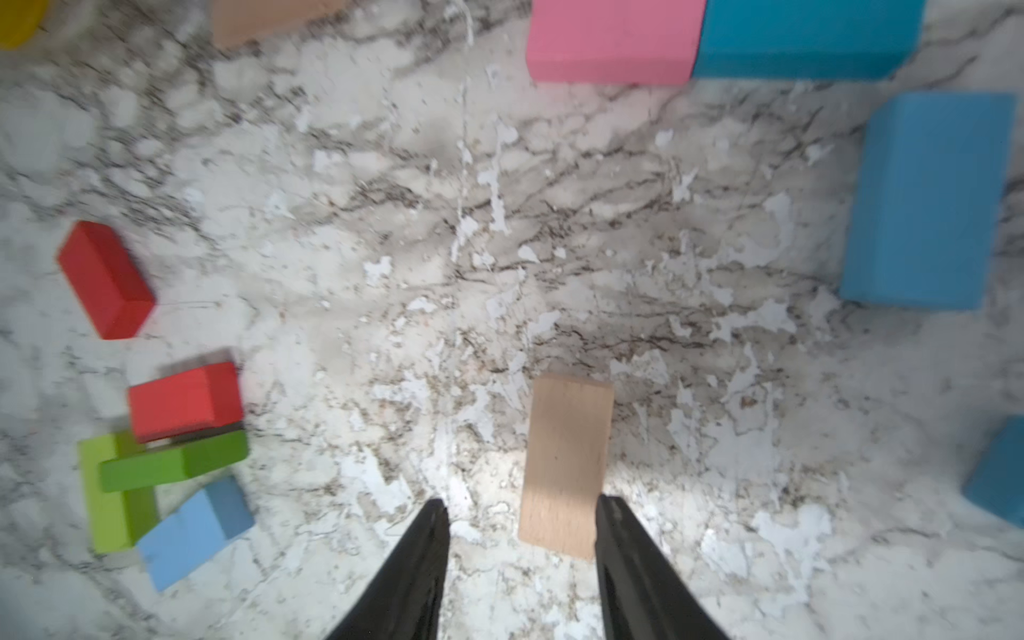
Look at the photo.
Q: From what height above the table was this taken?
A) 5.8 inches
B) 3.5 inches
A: A
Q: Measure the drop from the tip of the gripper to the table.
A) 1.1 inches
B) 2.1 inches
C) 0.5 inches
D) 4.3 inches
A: B
